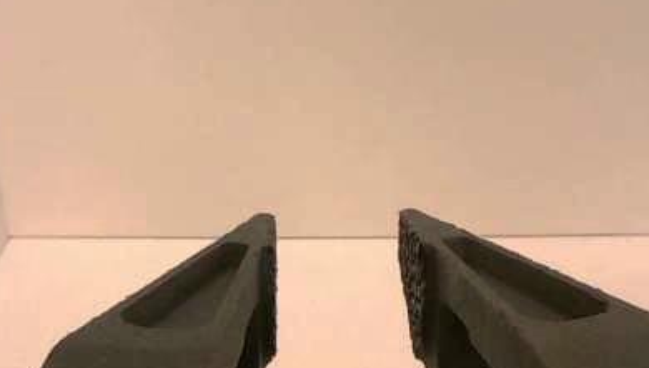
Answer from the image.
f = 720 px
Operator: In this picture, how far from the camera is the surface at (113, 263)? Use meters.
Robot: About 0.668 m.
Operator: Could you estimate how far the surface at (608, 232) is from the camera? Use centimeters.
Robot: The camera is 73.0 cm from the surface at (608, 232).
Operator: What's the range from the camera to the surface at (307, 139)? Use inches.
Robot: Maybe 25.4 in.
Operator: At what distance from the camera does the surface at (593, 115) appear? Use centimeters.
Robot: It's 65.1 cm away.
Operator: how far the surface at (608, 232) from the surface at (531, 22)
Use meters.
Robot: I get 0.250 m.
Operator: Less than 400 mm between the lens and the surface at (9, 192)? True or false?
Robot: false
